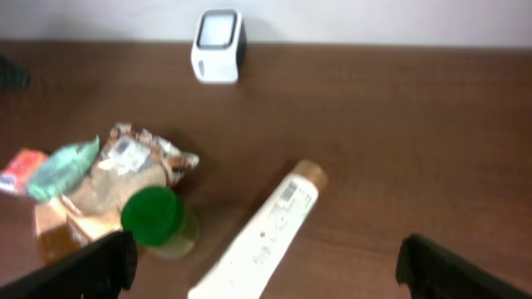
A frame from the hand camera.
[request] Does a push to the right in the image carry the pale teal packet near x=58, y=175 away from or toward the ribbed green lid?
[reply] Toward.
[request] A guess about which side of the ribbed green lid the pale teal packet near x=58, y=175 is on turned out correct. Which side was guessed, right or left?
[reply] Left.
